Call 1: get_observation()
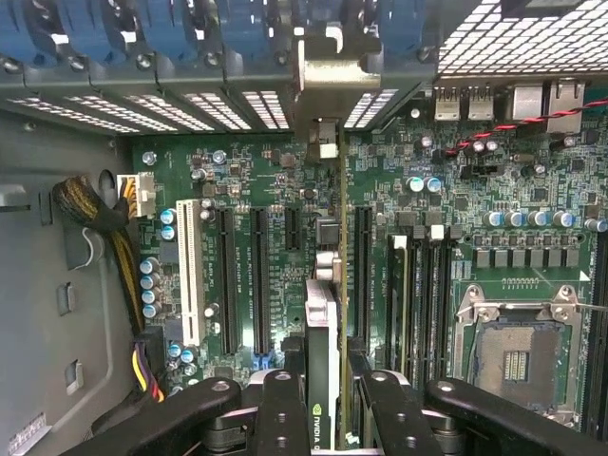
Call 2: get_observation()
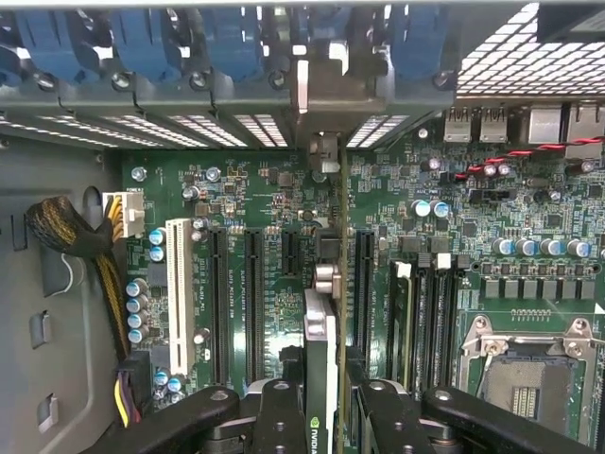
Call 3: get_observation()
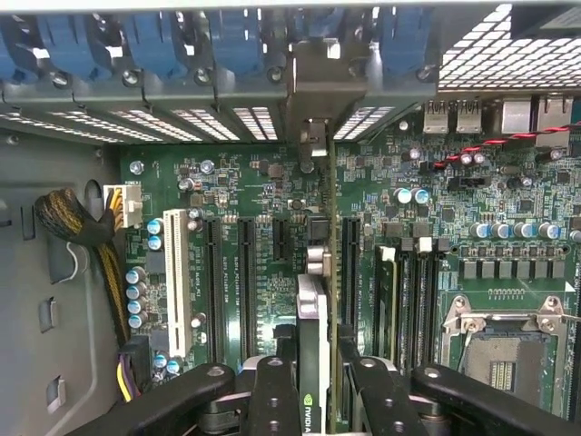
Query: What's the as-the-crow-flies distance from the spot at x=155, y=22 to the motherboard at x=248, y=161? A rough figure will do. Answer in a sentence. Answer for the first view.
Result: Going straight from the spot at x=155, y=22 to the motherboard at x=248, y=161 covers 128 mm.
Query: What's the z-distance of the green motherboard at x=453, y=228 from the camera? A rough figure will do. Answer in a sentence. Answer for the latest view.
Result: The distance from the camera to the green motherboard at x=453, y=228 is 214 mm.
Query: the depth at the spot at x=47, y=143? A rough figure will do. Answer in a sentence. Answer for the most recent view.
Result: Relative to the camera, the spot at x=47, y=143 sits at a depth of 161 mm.
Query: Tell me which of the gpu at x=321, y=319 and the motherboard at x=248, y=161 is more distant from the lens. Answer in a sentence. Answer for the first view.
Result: Checking the gpu at x=321, y=319 against the motherboard at x=248, y=161, the farther from the camera turns out to be the motherboard.
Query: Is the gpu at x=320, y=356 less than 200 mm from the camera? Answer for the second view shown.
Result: Yes
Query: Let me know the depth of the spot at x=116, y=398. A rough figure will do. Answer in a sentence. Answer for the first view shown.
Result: Looking through the camera, the spot at x=116, y=398 is about 216 mm away.
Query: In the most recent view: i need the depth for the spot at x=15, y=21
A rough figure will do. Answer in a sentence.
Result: Looking through the camera, the spot at x=15, y=21 is about 90 mm away.
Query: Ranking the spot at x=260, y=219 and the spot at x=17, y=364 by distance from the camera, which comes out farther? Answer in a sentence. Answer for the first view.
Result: Comparing how far the spot at x=260, y=219 and the spot at x=17, y=364 are from the camera, the farther is the spot at x=260, y=219.
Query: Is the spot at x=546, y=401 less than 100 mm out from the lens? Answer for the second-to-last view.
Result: No
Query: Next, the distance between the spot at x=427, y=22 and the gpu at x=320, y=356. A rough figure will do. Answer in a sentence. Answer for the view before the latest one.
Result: The distance from the spot at x=427, y=22 to the gpu at x=320, y=356 is 97 mm.
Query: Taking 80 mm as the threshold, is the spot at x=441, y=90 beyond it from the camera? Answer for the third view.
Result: Yes
